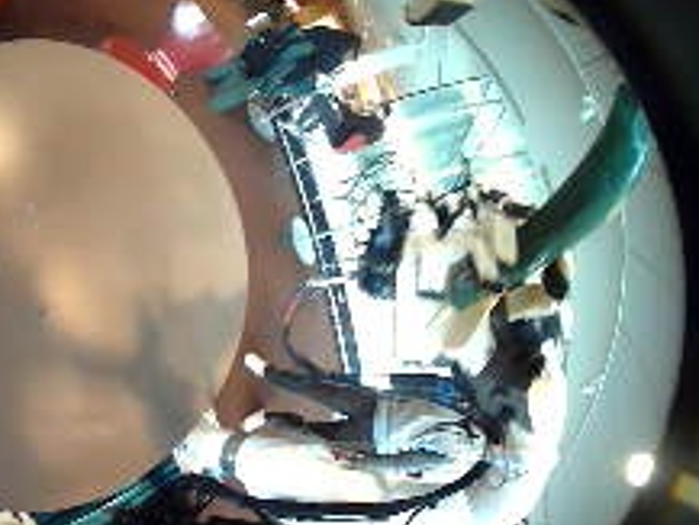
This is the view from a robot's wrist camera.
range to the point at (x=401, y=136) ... 4.3 metres
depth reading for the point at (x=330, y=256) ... 3.2 metres
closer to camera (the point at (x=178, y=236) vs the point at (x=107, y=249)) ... The point at (x=107, y=249)
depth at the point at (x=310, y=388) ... 1.4 metres
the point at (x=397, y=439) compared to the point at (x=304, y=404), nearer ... The point at (x=397, y=439)
